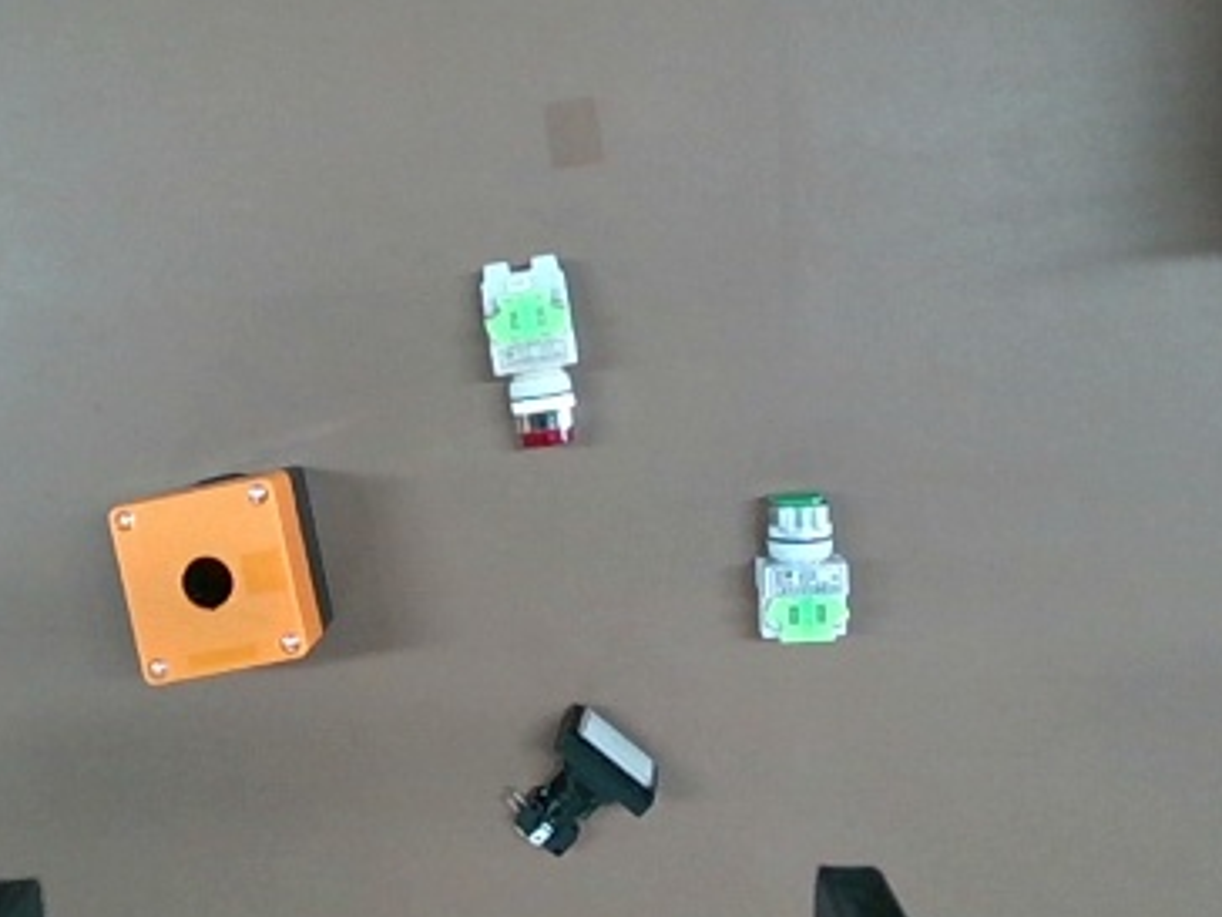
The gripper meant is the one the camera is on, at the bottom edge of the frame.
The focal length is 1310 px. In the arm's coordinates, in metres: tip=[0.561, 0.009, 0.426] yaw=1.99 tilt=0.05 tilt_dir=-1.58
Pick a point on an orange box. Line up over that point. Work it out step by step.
Orange box: pixel (223, 565)
Spot straight below the gripper: (546, 484)
Offset right in the picture ≈ -0.133 m
Offset up in the picture ≈ -0.026 m
Picture right, in the arm's axes = (cos(yaw), sin(yaw)) = (cos(1.99), sin(1.99)) = (-0.407, 0.913)
Picture up, in the arm's axes = (-sin(yaw), cos(yaw)) = (-0.913, -0.407)
Move = offset right * picture right + offset up * picture up = -0.133 * (-0.407, 0.913) + (-0.026) * (-0.913, -0.407) = (0.078, -0.111) m
Target = tip + move = (0.561, 0.009) + (0.078, -0.111) = (0.639, -0.102) m
Distance to move = sqrt(0.078^2 + (-0.111)^2) = 0.136 m
Lined up already (within 0.02 m)? 0.136 >= 0.02, so no
